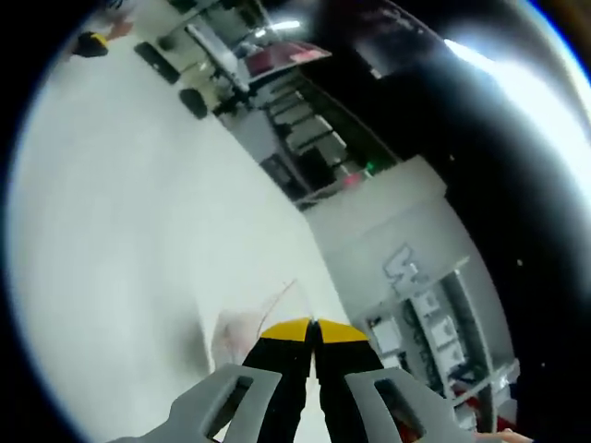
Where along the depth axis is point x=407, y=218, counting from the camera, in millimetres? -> I'd say 2735 millimetres.
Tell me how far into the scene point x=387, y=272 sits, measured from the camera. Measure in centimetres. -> Somewhere near 261.4 centimetres.
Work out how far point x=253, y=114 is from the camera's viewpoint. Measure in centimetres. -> Its depth is about 217.8 centimetres.
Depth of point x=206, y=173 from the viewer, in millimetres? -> About 324 millimetres.
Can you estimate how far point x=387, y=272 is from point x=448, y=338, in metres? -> Around 1.329 metres, point to point.
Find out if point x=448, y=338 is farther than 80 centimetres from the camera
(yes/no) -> yes
